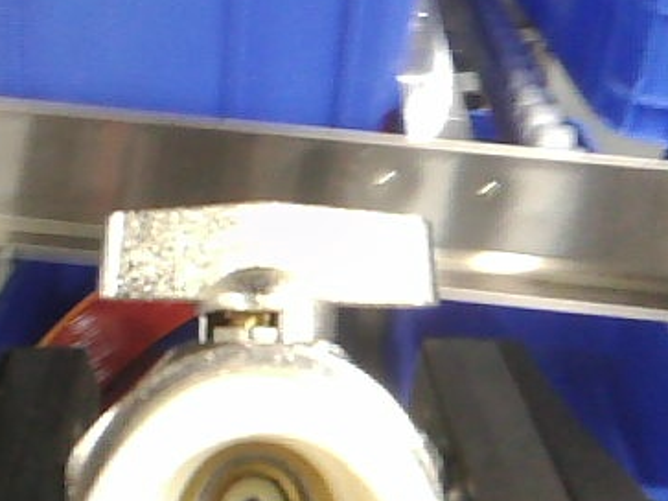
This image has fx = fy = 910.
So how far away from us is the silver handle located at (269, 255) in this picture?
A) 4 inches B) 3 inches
A
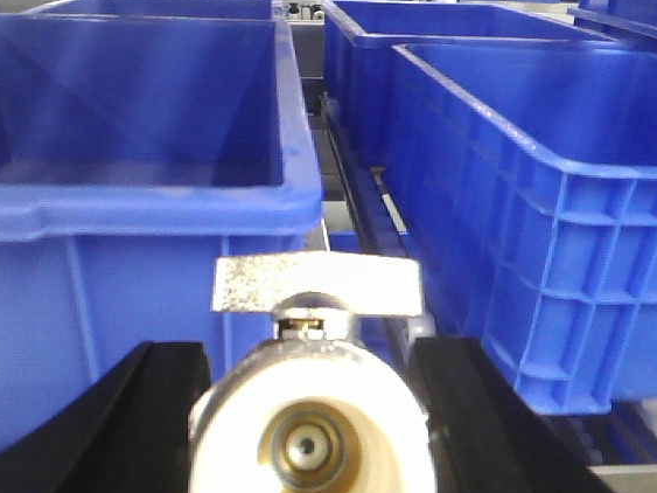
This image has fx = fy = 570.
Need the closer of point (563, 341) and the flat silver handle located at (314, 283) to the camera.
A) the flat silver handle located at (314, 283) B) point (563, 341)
A
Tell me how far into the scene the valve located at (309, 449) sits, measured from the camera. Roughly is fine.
4 inches
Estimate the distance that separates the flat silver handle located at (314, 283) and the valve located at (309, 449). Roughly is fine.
1 inch
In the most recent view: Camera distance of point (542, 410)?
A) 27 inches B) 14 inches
B
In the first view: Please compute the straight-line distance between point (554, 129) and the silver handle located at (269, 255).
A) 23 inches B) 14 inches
A
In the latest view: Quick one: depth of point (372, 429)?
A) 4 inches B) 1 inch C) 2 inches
A
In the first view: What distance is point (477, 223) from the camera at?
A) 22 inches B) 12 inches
A
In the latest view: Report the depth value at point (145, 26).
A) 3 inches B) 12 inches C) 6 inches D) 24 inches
D
